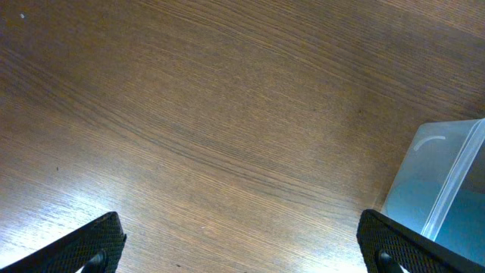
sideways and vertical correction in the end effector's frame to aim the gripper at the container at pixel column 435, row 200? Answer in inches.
7 in to the right; 3 in down.

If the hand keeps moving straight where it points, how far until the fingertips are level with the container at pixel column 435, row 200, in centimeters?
9 cm.

